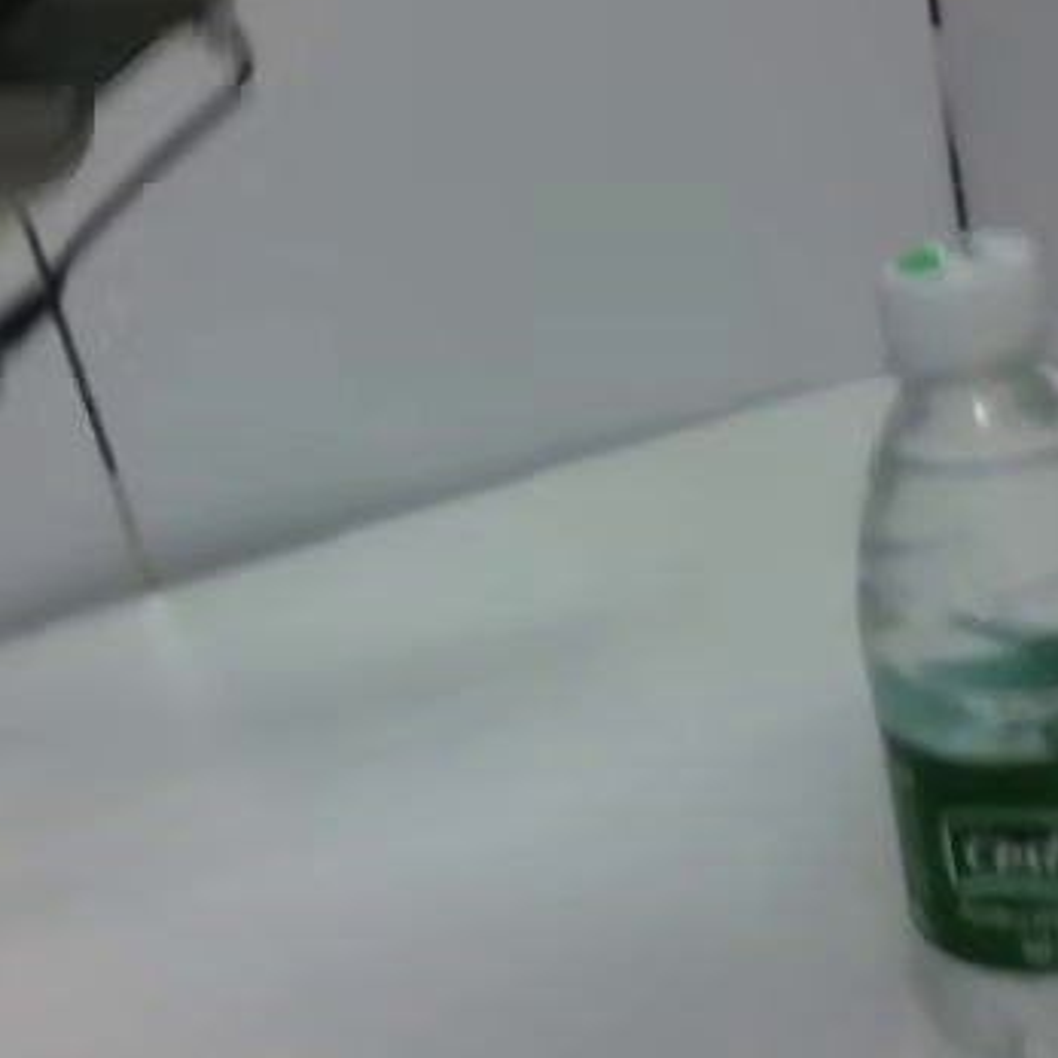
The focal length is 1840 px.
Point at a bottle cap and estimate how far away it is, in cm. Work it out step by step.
Pixel: (955, 297)
Opposite edges: (882, 318), (1041, 294)
Size in pixels = √((1041 - 882)² + (318 - 294)²) = 161 px
True size ≈ 3.1 cm
Depth = focal length · true size / size in pixels = 1840 · 3.1 / 161 = 35.4 cm
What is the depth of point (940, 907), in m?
0.402
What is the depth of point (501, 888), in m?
0.521
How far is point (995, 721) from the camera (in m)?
0.376
